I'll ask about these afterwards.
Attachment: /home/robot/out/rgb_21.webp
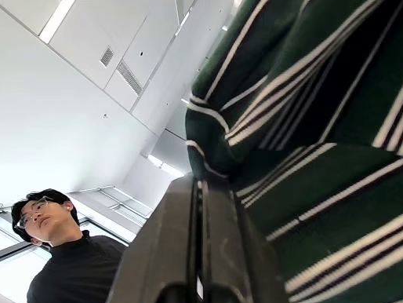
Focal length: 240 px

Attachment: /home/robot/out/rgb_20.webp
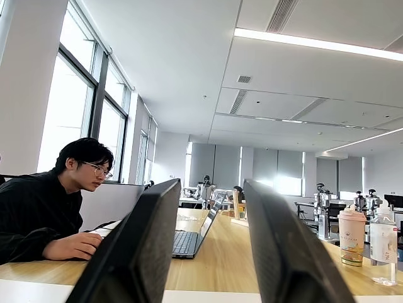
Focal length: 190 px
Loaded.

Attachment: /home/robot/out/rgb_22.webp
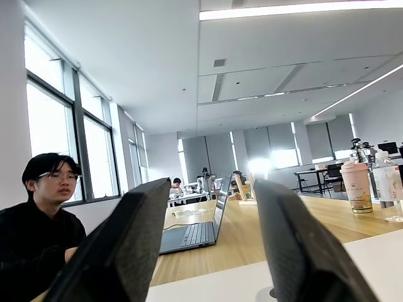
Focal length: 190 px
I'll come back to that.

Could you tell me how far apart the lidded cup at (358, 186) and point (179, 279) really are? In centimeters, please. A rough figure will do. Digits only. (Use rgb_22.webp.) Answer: 58
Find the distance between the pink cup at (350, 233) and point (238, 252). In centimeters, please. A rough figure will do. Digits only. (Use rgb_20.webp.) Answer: 35
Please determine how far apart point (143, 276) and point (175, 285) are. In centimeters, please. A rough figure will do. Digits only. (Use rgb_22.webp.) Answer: 34
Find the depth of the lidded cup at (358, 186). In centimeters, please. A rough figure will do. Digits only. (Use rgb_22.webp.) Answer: 59
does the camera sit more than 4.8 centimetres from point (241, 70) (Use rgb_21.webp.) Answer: yes
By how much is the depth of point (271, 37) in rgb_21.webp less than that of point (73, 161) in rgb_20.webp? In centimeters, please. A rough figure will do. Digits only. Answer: 71
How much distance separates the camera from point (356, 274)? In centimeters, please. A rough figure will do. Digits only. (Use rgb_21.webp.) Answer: 8
